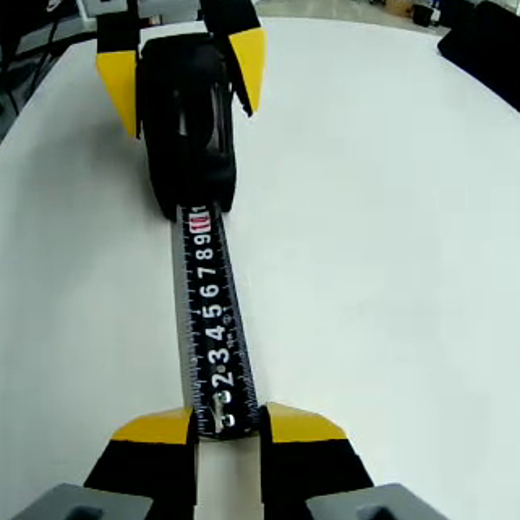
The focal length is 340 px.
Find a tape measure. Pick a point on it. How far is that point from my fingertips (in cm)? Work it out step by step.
Where the fingertips would meet: at (228, 405), depth: about 12.5 cm
Tape measure: at (222, 387), depth: about 12.3 cm
Forward = object depth - fingertip depth = 12.3 - 12.5 = -0.2 cm
Right of the fingertips: about -0.2 cm
Down from the fingertips: about -0.9 cm
Straight-line distance = sqrt(forward^2 + right^2 + down^2) = sqrt((-0.2)^2 + (-0.2)^2 + (-0.9)^2) = 0.9 cm
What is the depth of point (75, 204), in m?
0.200
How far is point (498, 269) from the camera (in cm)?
15.5
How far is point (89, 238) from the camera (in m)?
0.182
